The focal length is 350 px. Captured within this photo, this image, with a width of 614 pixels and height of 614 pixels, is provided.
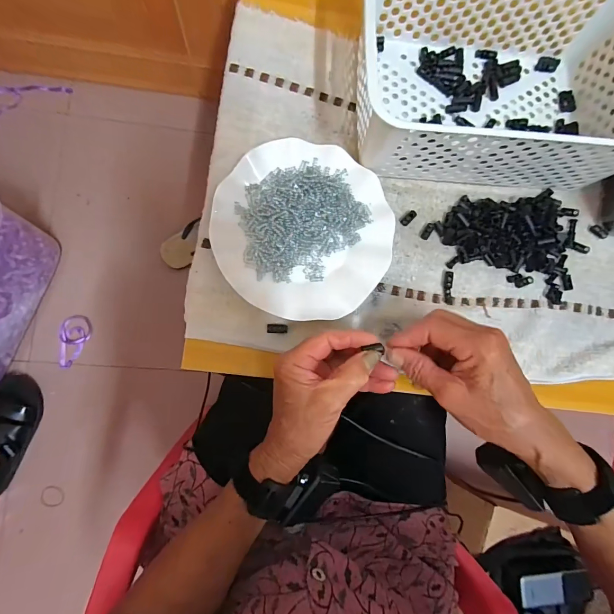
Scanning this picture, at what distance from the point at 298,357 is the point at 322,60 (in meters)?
0.34

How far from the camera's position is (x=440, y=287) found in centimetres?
39.3

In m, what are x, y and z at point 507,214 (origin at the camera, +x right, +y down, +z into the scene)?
(0.225, -0.104, 0.397)

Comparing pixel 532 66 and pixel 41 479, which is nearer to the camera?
pixel 532 66

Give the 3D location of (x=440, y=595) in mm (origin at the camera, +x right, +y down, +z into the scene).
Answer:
(143, 310, 380)

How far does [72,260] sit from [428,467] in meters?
0.83

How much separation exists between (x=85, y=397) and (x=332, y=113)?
78.3 centimetres

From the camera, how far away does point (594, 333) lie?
402mm

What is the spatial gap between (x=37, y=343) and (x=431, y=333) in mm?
855

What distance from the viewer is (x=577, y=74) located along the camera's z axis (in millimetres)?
429

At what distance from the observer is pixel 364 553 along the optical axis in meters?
0.38

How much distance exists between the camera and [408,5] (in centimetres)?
37.9

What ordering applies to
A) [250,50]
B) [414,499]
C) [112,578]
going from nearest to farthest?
[112,578] → [250,50] → [414,499]

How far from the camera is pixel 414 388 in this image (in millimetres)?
323

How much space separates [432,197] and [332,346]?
221 millimetres

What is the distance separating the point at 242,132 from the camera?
38.9cm

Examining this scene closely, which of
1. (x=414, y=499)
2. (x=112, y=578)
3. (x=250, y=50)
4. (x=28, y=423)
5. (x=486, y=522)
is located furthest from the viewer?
(x=28, y=423)

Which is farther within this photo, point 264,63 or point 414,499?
point 414,499

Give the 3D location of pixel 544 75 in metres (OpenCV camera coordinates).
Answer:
(0.292, -0.284, 0.435)

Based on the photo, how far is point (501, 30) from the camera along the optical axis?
40.3 cm

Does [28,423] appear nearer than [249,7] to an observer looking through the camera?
No

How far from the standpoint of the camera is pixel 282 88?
0.40 m

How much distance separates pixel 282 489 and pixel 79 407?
2.274 feet
